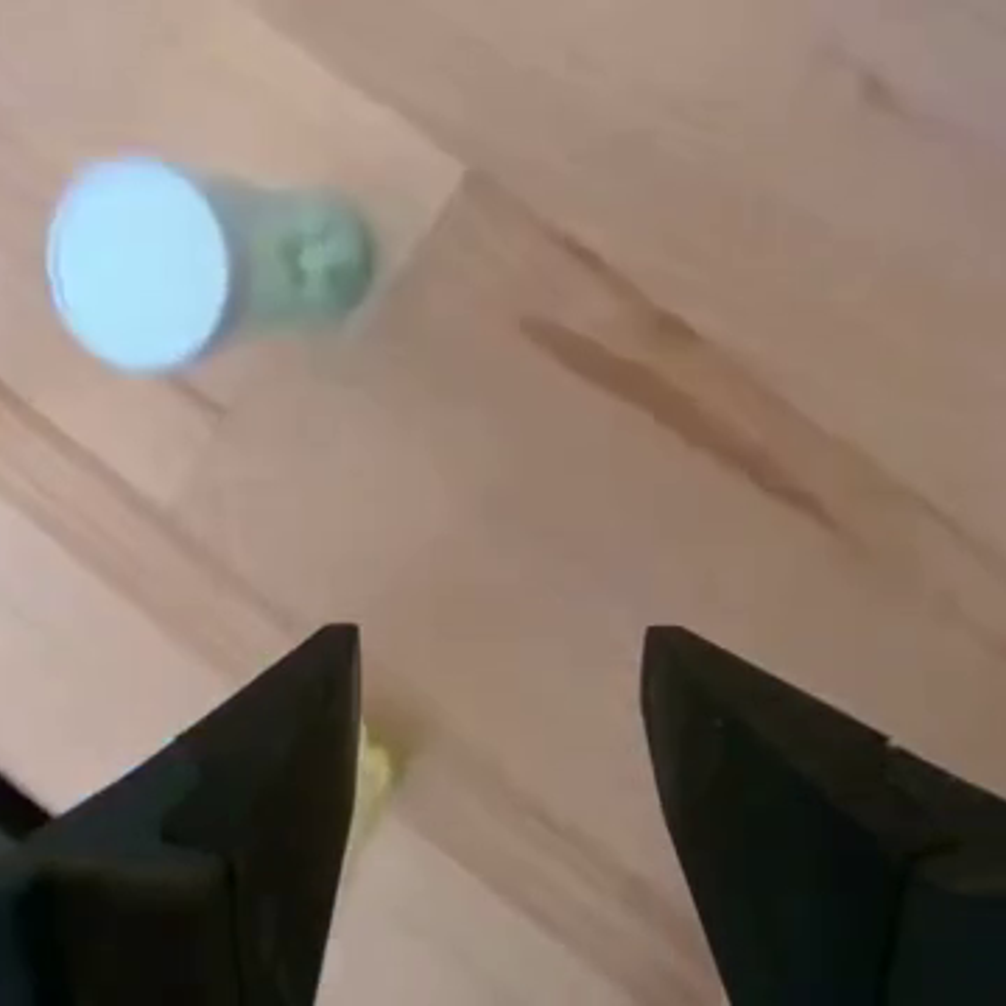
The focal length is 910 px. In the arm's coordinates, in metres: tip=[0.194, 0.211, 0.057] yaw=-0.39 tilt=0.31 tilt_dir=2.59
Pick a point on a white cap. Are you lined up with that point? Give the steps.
White cap: pixel (135, 241)
Where the gripper would land: (589, 497)
Error right in the image ≈ -0.052 m
Error up in the image ≈ 0.048 m
Image right, in the arm's axes = (cos(yaw), sin(yaw)) = (cos(-0.39), sin(-0.39)) = (0.925, -0.380)
Image up, in the arm's axes = (-sin(yaw), cos(yaw)) = (0.380, 0.925)
Move = error right * image right + error up * image up = -0.052 * (0.925, -0.380) + 0.048 * (0.380, 0.925) = (-0.030, 0.064) m
Goal = tip + move = (0.194, 0.211) + (-0.030, 0.064) = (0.164, 0.275) m
Distance to move = sqrt((-0.030)^2 + 0.064^2) = 0.071 m
Lined up (within 0.02 m)? 0.071 >= 0.02, so no
